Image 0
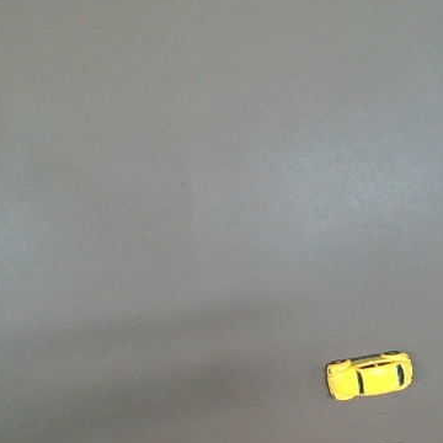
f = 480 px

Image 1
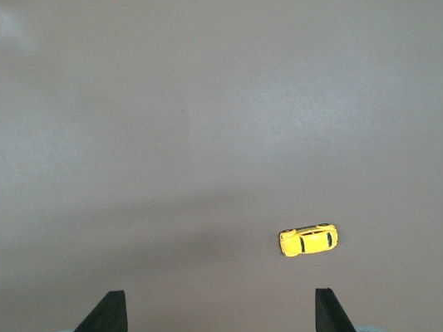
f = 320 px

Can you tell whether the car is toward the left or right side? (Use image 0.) right
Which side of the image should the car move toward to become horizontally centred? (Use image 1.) left
